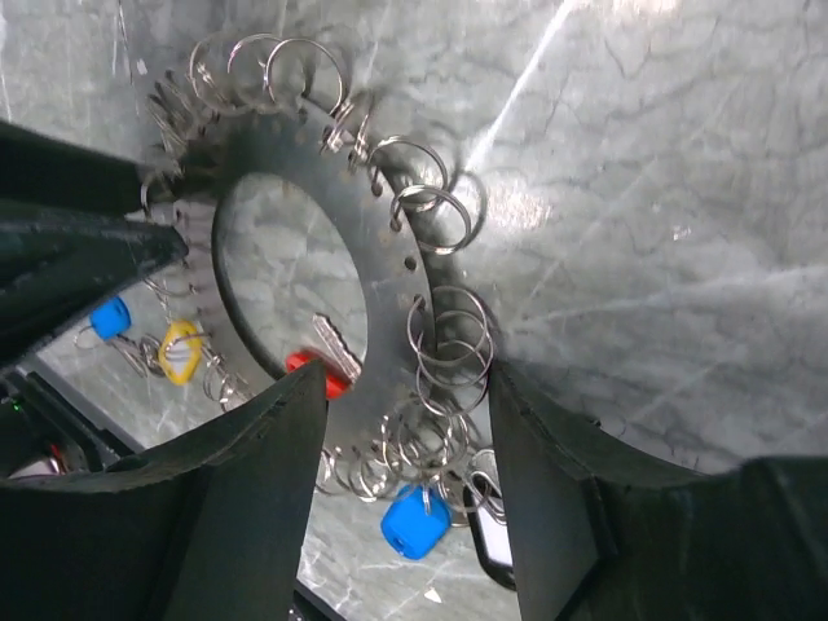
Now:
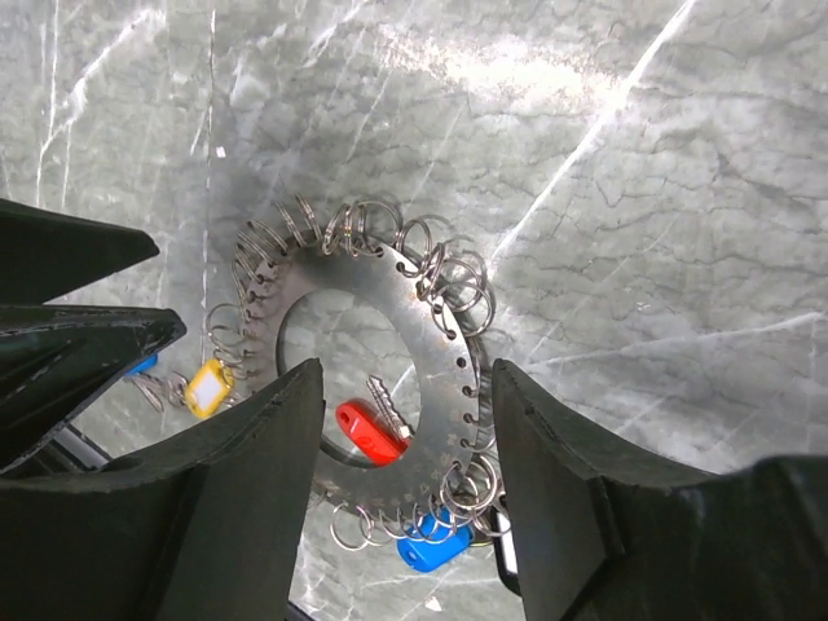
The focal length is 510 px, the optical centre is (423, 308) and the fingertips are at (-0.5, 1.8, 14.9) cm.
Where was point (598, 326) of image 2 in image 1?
[614, 265]
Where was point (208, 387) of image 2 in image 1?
[180, 352]
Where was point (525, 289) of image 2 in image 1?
[510, 216]
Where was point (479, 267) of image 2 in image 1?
[445, 191]
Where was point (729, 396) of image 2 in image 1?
[815, 364]
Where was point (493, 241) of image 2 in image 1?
[463, 150]
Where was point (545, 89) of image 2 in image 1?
out of view
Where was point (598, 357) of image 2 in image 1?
[615, 310]
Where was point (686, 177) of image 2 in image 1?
[754, 11]
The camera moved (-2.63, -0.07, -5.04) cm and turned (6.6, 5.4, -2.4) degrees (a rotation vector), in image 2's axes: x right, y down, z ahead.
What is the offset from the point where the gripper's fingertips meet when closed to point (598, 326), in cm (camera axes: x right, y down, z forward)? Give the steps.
Same point in image 1: (614, 265)
Lens distortion: small
Corrected for the turn = (614, 265) rotated by (-6.6, -5.4, 2.4) degrees = (561, 331)
Shift in x = 561 - 598 = -37 px
Pixels from centre = 561 - 423 = 138 px
Depth = (focal length * move right - pixels from centre * move ahead) / shift = (510 * (-2.63) - 138 * (-5.04)) / (-37) = (-1341.3 - (-695.52)) / (-37) = -645.78 / (-37) = 17.5 cm
Right of the camera = (x - centre x) * depth / focal length = (598 - 423) * 17.5 / 510 = 6.0 cm
Down from the camera = (y - centre y) * depth / focal length = (326 - 308) * 17.5 / 510 = 0.6 cm
Offset = (right, down, depth) - fingertips = (6.0, 0.6, 17.5) - (-0.5, 1.8, 14.9) = (6.5, -1.2, 2.6) cm
Between the fingers? no
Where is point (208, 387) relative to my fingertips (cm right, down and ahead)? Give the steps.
Same point in image 1: (180, 352)
Lens distortion: small
Corrected for the turn = (180, 352) rotated by (-6.6, -5.4, 2.4) degrees = (110, 404)
Shift in x = 110 - 208 = -98 px
Pixels from centre = 110 - 423 = -313 px
Depth = (focal length * move right - pixels from centre * move ahead) / shift = (510 * (-2.63) - (-313) * (-5.04)) / (-98) = (-1341.3 - 1577.52) / (-98) = -2918.82 / (-98) = 29.8 cm
Right of the camera = (x - centre x) * depth / focal length = (208 - 423) * 29.8 / 510 = -12.6 cm
Down from the camera = (y - centre y) * depth / focal length = (387 - 308) * 29.8 / 510 = 4.6 cm
Offset = (right, down, depth) - fingertips = (-12.6, 4.6, 29.8) - (-0.5, 1.8, 14.9) = (-12.1, 2.8, 14.9) cm
Between the fingers? no
